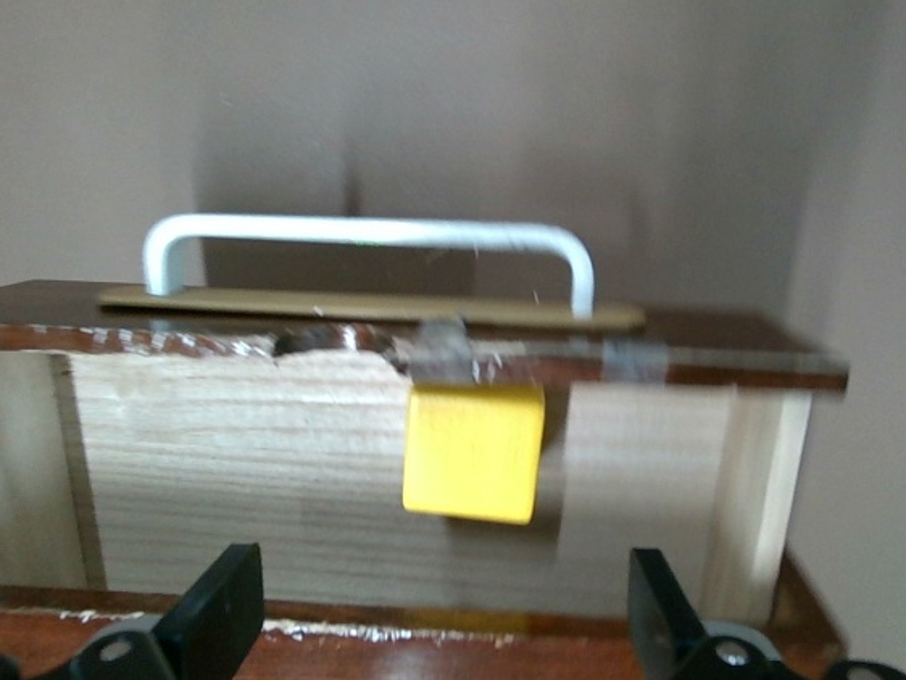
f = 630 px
is the gripper right of the handle at (368, 236) -> Yes.
sideways + vertical offset from gripper axis to the block at (474, 451)
Give it in cm. Number only. Count right and down as positive. -> [+0.5, -1.0]
How much do I need to move up or down, in my own frame, to center the gripper on the handle at (368, 236)? Give it in cm. Number only. Positive means down. -> -8.8
Would the block at (474, 451) remain out ahead of the end effector after it moves 14cm forward? -> No.
gripper pushed 8.8cm where it points... still short of the handle at (368, 236)? -> No.
